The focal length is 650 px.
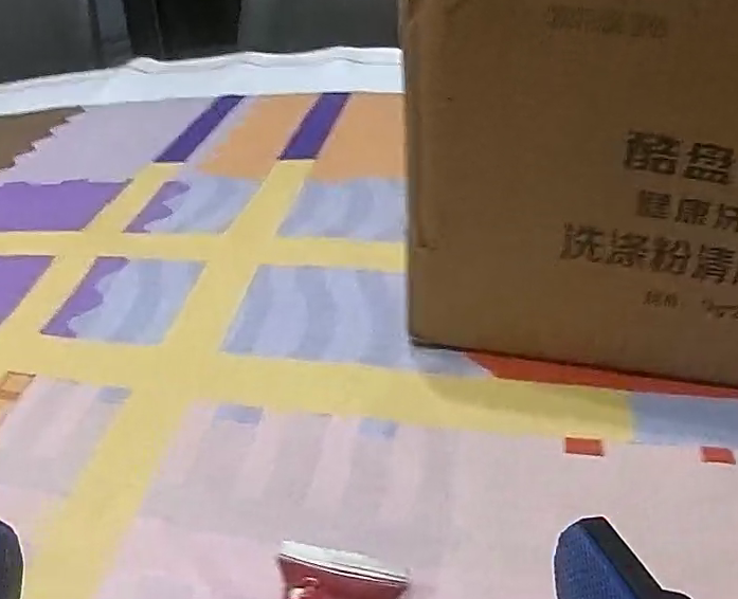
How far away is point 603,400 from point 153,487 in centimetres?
15.7

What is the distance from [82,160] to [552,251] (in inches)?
14.02

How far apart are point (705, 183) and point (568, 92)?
5.1cm

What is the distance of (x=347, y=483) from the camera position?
0.644ft

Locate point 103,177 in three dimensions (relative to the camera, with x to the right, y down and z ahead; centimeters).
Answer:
(-17.2, -8.2, 39.7)

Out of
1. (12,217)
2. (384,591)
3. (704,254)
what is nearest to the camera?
(384,591)

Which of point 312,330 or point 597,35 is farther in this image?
point 312,330

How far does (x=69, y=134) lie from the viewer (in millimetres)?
477

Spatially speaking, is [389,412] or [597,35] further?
[389,412]

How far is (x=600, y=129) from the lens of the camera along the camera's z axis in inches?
6.95

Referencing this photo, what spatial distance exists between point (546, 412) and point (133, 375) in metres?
0.154

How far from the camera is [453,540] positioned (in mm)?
178

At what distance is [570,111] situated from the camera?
176 millimetres

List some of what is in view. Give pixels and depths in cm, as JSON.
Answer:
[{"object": "cardboard box", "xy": [699, 212], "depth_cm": 18.3}, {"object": "tabletop", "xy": [106, 296], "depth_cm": 28.4}]

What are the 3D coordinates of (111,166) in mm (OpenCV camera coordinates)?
(-172, -92, 410)

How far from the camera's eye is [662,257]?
19.6 centimetres

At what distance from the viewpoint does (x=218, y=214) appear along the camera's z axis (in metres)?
0.343

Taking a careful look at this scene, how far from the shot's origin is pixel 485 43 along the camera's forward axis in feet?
0.557
